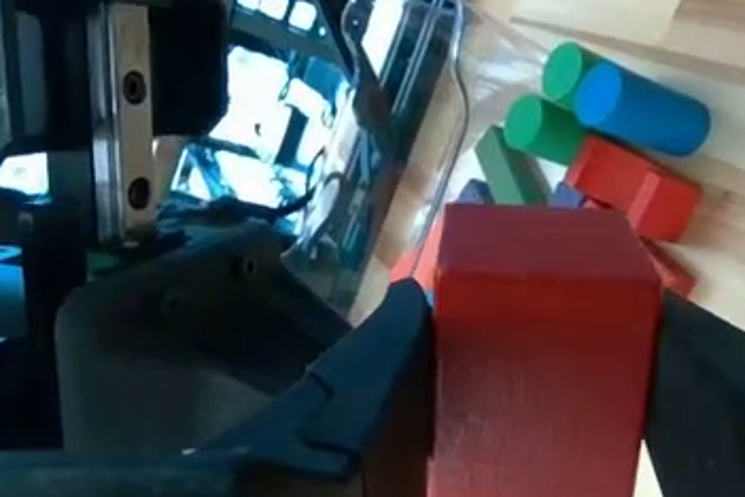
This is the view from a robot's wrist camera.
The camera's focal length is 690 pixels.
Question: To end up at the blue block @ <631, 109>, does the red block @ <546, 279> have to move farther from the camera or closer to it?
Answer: farther

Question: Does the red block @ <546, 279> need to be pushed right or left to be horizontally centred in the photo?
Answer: left

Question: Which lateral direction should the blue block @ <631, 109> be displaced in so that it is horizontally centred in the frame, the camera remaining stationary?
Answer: left

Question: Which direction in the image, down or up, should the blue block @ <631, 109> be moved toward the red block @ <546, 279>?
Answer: down

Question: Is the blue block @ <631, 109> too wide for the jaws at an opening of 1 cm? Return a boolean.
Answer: true

